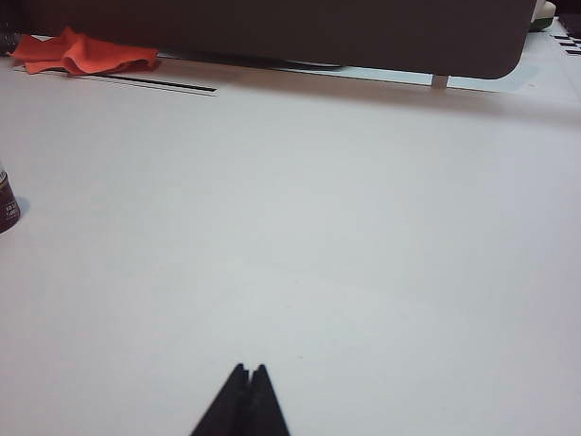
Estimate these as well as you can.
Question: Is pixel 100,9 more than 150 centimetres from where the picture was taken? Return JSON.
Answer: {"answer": false}

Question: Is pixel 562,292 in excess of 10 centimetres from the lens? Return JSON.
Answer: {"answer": true}

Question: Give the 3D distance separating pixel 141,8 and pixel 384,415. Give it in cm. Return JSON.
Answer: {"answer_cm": 76.3}

